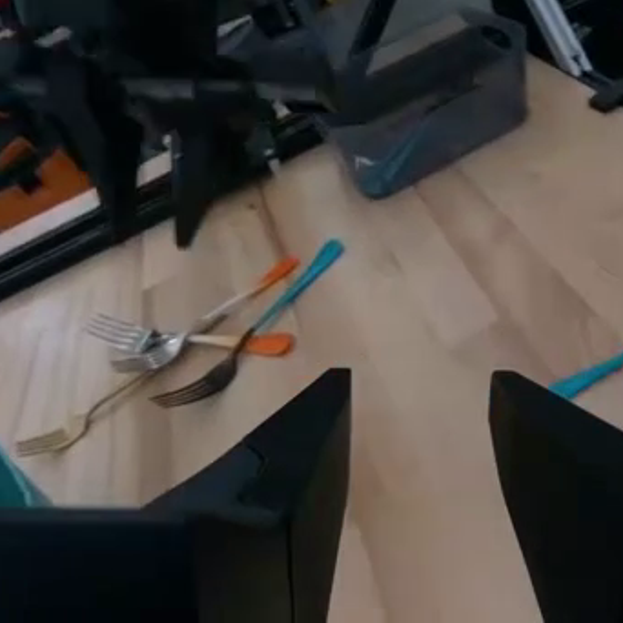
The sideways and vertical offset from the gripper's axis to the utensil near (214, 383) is 13 cm left and 15 cm down.
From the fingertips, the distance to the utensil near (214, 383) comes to 36 cm.
